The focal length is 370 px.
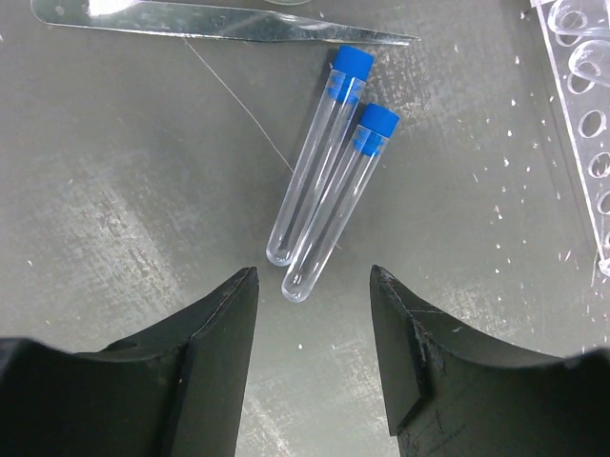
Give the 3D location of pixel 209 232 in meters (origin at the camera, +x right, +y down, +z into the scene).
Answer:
(-0.041, 0.001, 0.151)

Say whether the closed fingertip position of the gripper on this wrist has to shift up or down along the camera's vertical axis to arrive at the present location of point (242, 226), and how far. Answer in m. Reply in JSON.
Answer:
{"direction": "up", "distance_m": 0.020}

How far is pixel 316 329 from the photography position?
0.173 m

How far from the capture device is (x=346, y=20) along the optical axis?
12.9cm

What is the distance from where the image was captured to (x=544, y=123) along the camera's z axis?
151mm

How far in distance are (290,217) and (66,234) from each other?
8.8 centimetres

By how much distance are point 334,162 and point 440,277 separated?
0.074 metres

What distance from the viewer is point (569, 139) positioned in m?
0.154

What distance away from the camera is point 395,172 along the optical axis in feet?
0.494

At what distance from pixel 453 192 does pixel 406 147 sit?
3.0 centimetres

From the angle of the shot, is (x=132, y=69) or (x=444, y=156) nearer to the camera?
(x=132, y=69)

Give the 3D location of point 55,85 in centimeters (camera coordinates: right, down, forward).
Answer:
(-8.7, -4.9, 12.6)

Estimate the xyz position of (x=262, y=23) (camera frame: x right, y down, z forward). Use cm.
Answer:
(-1.6, -7.0, 12.6)

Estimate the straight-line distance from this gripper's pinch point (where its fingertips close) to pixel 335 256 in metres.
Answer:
0.017

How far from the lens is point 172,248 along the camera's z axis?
15.1 cm

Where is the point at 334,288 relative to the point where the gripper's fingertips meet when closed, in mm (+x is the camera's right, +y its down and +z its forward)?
(10, 7, 17)

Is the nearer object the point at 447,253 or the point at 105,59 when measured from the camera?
the point at 105,59

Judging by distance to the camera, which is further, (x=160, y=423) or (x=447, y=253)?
(x=447, y=253)

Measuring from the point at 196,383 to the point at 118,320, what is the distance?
4.09 inches

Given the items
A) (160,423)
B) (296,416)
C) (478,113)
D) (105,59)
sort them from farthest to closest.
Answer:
(296,416) → (478,113) → (105,59) → (160,423)

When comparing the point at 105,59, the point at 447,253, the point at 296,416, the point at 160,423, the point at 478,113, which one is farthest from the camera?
the point at 296,416

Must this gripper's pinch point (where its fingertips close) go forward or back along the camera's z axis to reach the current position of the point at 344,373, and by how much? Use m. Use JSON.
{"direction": "forward", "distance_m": 0.035}

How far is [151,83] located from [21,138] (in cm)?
5.0

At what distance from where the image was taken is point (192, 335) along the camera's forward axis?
0.081 m

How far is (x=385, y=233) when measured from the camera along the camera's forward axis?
0.525 ft

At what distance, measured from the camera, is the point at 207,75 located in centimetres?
13.0

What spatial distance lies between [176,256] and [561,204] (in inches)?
6.66
